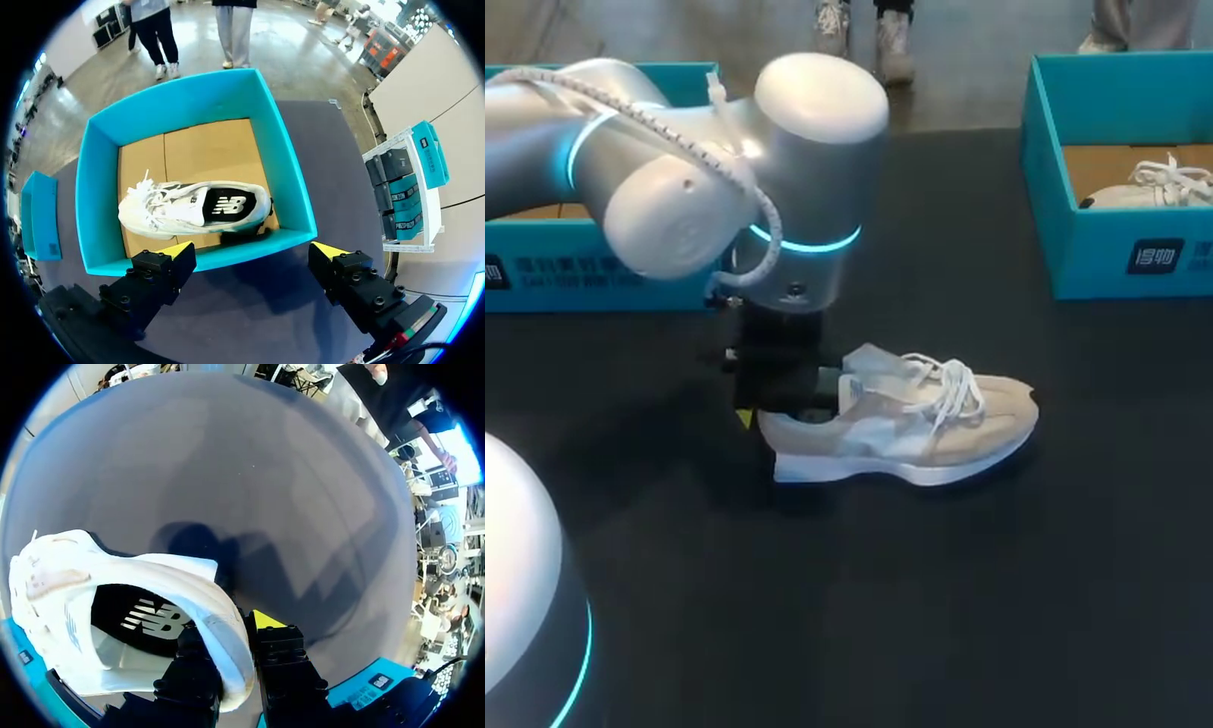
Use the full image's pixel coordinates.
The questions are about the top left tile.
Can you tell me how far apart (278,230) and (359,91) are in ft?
8.473

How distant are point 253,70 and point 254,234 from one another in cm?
31.4

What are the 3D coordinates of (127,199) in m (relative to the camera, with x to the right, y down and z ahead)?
(-0.233, 0.023, 0.229)

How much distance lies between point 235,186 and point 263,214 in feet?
0.185

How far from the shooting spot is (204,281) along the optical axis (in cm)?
27.4

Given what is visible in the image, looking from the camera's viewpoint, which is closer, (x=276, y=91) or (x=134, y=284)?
(x=134, y=284)

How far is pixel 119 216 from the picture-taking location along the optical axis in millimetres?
222

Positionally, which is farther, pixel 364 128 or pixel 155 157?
pixel 364 128

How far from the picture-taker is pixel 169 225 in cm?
20.0

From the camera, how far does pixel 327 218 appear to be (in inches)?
13.33

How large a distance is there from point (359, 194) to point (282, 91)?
1.437 meters

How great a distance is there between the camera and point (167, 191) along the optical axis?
0.716 feet

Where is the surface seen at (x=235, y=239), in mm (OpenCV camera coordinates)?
(-34, 104, 301)

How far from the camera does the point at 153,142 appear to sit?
317mm

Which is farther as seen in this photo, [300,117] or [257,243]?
[300,117]

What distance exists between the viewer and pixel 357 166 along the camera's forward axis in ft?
1.272

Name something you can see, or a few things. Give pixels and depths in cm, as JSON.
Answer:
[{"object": "teal box", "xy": [292, 174], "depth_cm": 21.4}]

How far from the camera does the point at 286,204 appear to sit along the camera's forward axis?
0.256m
